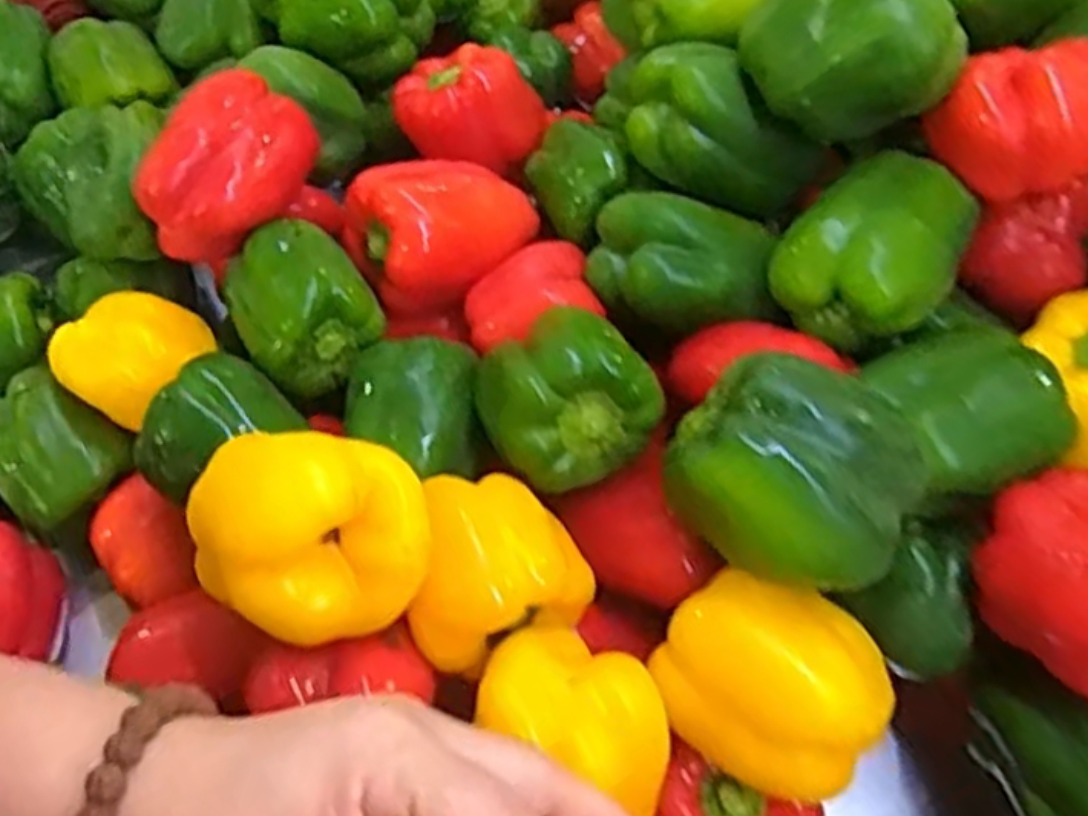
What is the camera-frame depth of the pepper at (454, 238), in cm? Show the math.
Edge pixels: (343, 235), (539, 235)
True span across the line of sight ~ 10.5 cm
Apparent span = 539 - 343 = 196 px
Focal length ~ 1030 px
Depth = focal length * true span / apparent span = 1030 * 10.5 / 196 = 55.2 cm
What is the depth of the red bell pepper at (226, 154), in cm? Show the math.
Edge pixels: (281, 93), (165, 255)
True span across the line of sight ~ 10.6 cm
Apparent span = sqrt((281 - 165)**2 + (255 - 93)**2) = 199 px
Depth = focal length * true span / apparent span = 1030 * 10.6 / 199 = 54.9 cm
